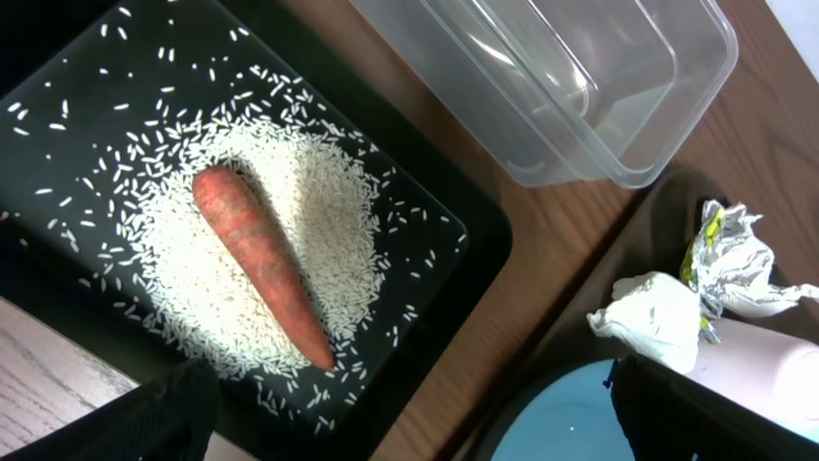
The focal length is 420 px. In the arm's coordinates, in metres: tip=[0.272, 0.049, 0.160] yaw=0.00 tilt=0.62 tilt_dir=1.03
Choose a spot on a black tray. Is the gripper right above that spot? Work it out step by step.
Black tray: at (41, 268)
Where the gripper would land: (315, 303)
Error right in the picture ~ -0.136 m
Error up in the picture ~ 0.021 m
Picture right, in the arm's axes = (cos(yaw), sin(yaw)) = (cos(0.00), sin(0.00)) = (1.000, 0.000)
Picture up, in the arm's axes = (-sin(yaw), cos(yaw)) = (0.000, 1.000)
Move = error right * picture right + error up * picture up = -0.136 * (1.000, 0.000) + 0.021 * (0.000, 1.000) = (-0.136, 0.021) m
Target = tip + move = (0.272, 0.049) + (-0.136, 0.021) = (0.136, 0.070) m
Length of the move = sqrt((-0.136)**2 + 0.021**2) = 0.138 m
Lined up (within 0.02 m)? 0.138 >= 0.02, so no
